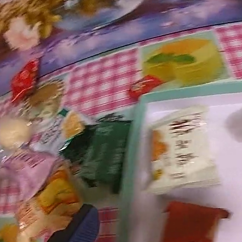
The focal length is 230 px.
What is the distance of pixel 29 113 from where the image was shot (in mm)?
394

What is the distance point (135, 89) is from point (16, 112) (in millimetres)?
253

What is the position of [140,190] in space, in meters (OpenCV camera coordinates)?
(0.018, 0.067, 0.217)

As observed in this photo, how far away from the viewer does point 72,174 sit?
10.61 inches

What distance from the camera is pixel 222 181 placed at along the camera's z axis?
188mm

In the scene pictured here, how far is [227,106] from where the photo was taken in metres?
0.229

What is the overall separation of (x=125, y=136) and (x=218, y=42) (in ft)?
0.647

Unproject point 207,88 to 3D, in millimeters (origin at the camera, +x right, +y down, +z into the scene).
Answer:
(89, -35, 227)

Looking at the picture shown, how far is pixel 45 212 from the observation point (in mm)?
213

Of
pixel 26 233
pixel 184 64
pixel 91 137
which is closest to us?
pixel 26 233

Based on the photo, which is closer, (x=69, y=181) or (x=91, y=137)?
(x=69, y=181)

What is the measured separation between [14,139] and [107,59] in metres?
0.194

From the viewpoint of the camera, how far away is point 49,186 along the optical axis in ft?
0.750

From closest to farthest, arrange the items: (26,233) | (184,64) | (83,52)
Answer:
1. (26,233)
2. (184,64)
3. (83,52)

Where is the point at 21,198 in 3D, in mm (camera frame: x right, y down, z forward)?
(-146, 101, 291)

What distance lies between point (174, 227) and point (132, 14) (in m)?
0.313

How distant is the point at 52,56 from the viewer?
417mm

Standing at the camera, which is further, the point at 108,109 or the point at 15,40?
the point at 15,40

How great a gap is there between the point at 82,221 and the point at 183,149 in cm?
13.5

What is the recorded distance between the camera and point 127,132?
0.241 metres

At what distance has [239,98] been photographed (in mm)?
221

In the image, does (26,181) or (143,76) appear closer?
(26,181)

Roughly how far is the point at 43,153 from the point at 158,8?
0.265m
